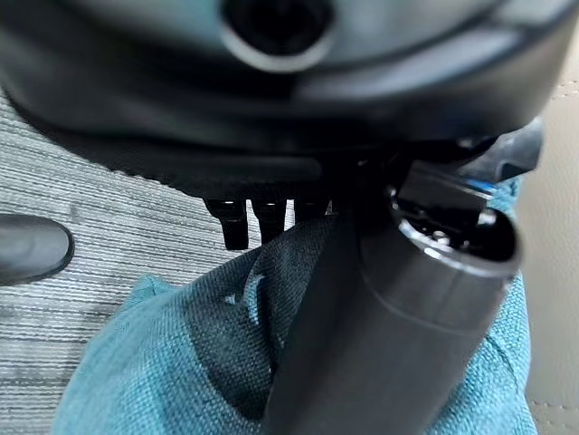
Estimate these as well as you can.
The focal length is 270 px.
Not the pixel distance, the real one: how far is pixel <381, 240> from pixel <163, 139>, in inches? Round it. Roughly 2 in
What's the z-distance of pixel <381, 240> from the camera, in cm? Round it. Roughly 6 cm
